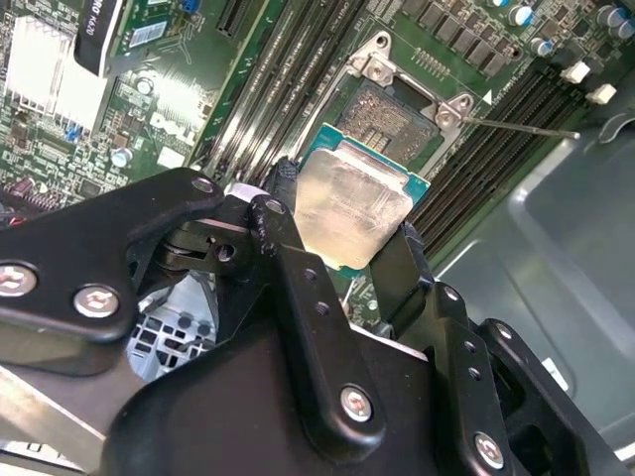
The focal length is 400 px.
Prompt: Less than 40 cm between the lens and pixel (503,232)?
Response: Yes.

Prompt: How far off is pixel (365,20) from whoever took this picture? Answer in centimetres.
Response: 18.9 cm.

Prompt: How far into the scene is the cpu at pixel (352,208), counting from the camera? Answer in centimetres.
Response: 14.4 cm.

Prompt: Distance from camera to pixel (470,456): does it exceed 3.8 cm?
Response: Yes.

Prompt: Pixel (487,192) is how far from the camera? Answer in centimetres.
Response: 24.0 cm.

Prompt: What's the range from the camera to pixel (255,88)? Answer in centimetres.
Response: 20.4 cm.

